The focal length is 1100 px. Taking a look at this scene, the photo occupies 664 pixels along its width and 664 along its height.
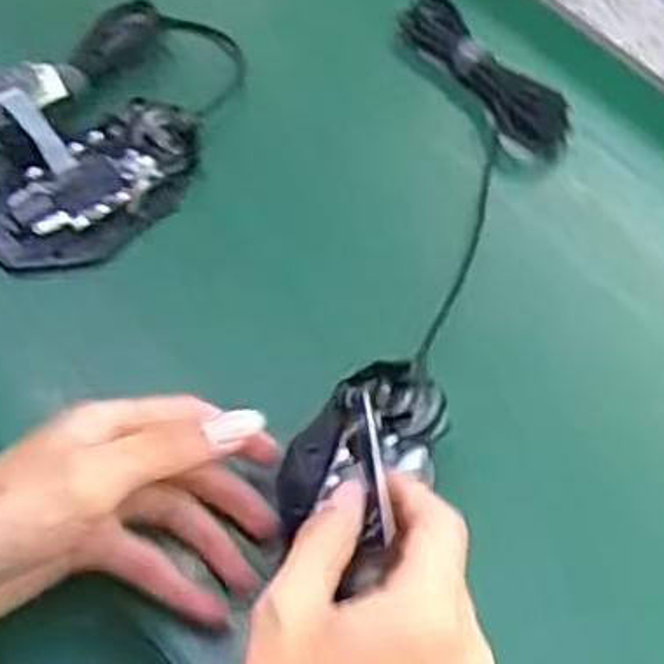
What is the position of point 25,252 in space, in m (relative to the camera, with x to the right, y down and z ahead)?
(-0.145, -0.037, 0.523)

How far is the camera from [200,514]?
1.467 ft

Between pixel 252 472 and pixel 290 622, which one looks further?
pixel 252 472

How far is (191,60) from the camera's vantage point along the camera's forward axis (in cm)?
59.1

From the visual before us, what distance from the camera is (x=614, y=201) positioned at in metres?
0.547

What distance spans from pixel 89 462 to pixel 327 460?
103 millimetres

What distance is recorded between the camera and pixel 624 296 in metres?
0.517

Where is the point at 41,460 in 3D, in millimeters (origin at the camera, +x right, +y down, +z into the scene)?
(-99, 43, 371)

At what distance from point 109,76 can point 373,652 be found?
351mm

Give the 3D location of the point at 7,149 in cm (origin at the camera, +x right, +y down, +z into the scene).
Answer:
(-15.8, -8.9, 54.3)

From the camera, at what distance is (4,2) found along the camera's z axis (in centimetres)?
63.5

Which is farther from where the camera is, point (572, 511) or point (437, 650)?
point (572, 511)

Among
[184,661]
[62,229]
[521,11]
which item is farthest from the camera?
[521,11]

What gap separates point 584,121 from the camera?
58.4cm

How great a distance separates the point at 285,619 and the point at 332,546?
0.104 feet

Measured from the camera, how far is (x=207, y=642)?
435mm

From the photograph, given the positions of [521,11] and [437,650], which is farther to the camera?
[521,11]

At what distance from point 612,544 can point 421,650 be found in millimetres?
164

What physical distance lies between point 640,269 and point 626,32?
0.171m

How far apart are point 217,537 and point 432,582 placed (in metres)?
0.127

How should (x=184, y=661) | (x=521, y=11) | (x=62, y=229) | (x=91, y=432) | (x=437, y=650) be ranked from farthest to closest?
(x=521, y=11) → (x=62, y=229) → (x=184, y=661) → (x=91, y=432) → (x=437, y=650)

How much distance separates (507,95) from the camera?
1.918 feet

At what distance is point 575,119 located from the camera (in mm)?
580
